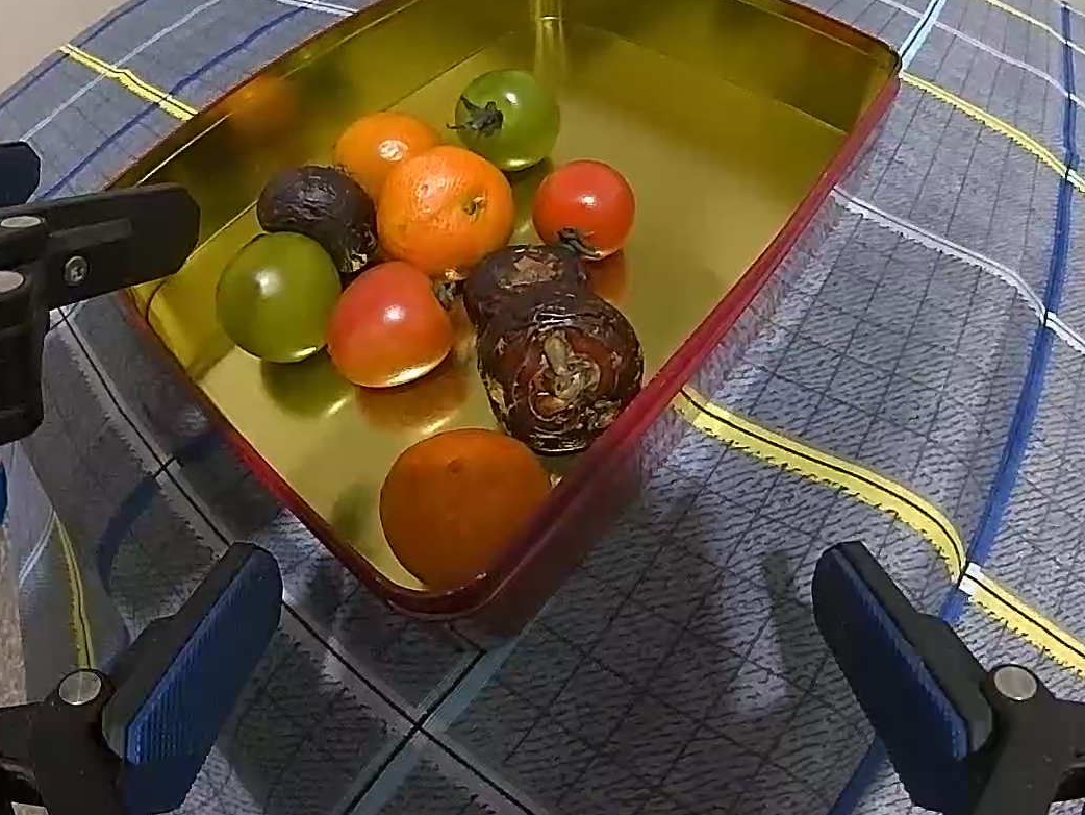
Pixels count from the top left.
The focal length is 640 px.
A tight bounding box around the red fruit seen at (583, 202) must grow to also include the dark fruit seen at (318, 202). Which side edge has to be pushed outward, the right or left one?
Left
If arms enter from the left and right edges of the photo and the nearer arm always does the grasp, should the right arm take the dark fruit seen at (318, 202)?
No
